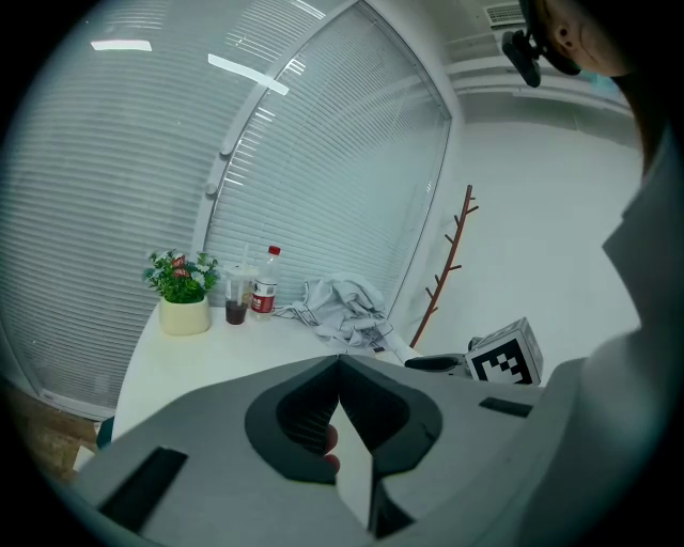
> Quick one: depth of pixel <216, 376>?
roughly 220 mm
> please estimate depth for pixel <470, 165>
roughly 970 mm
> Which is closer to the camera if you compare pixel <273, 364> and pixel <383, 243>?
pixel <273, 364>
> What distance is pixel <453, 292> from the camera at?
roughly 1024 mm
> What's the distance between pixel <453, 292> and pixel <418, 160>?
roughly 911 mm
